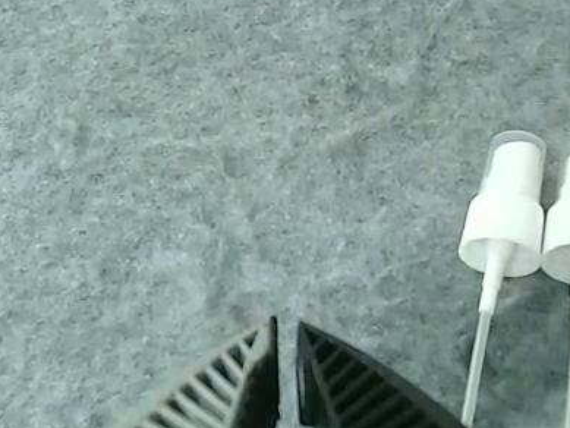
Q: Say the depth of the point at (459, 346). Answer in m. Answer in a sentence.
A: The point at (459, 346) sits 0.191 m from the camera.
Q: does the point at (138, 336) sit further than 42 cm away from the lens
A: no
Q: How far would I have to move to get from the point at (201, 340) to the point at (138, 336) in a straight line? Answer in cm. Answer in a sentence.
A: From the point at (201, 340) to the point at (138, 336) it is 2.1 cm.
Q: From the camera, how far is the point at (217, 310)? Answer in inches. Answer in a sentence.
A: The distance between the lens and the point at (217, 310) is 8.4 in.
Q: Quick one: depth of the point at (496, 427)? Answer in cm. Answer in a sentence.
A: Seen from the camera, the point at (496, 427) lies at a depth of 17.7 cm.
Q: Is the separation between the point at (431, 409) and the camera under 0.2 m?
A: yes
